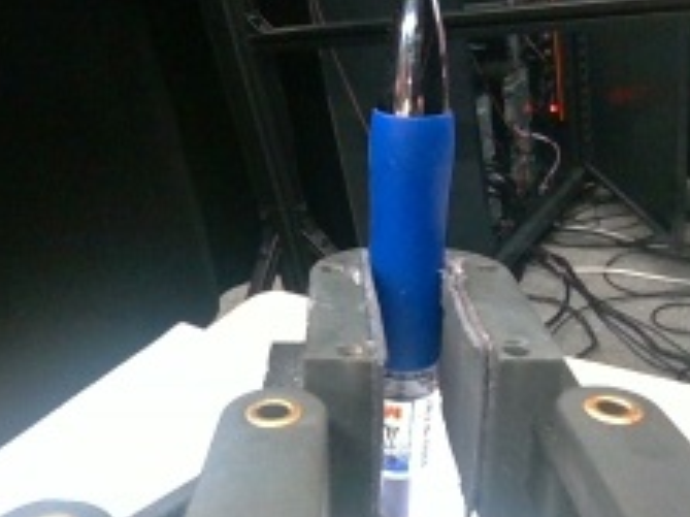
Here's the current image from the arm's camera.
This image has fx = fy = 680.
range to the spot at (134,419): 0.46 m.
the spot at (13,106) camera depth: 1.14 m.
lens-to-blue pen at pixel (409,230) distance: 0.09 m.
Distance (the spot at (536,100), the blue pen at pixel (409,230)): 1.91 m.
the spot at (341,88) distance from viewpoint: 1.43 m.
